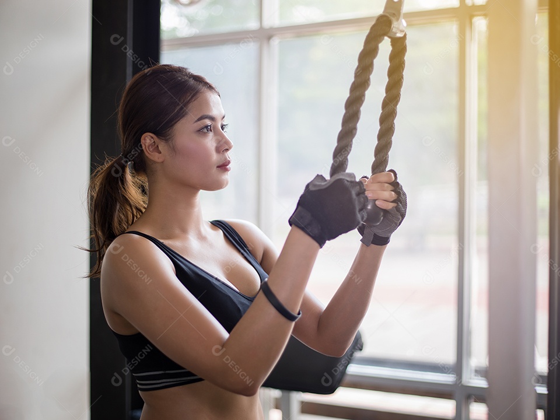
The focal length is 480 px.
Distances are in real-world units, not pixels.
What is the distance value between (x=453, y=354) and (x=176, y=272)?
2.10m

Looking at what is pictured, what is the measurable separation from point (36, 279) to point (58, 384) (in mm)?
424

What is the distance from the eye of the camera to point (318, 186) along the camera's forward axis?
87 centimetres

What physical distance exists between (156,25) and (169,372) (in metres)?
1.40

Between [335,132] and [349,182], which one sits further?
[335,132]

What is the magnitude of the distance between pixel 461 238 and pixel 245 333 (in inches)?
77.4

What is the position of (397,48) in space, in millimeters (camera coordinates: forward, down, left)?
(898, -304, -221)

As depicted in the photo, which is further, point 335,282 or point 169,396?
point 335,282

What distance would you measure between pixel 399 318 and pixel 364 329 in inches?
9.1

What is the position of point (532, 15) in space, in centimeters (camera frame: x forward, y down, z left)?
(76, -31, -40)

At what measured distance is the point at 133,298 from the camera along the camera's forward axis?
1.01 meters

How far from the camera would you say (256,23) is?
2932 mm

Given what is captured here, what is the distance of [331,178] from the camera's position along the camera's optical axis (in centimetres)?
86

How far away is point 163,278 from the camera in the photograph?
1005 mm

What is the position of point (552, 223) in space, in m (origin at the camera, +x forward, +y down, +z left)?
(0.92, 0.03, -0.53)

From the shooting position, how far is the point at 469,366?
2565 mm

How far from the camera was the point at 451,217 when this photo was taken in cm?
272

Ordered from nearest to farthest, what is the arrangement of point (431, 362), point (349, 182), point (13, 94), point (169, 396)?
point (349, 182) < point (169, 396) < point (13, 94) < point (431, 362)

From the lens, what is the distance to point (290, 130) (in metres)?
3.01

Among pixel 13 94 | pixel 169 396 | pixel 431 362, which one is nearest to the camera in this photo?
pixel 169 396

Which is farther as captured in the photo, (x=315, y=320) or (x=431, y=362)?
(x=431, y=362)

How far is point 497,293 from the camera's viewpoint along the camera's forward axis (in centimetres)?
71

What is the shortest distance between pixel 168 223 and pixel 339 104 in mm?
1947
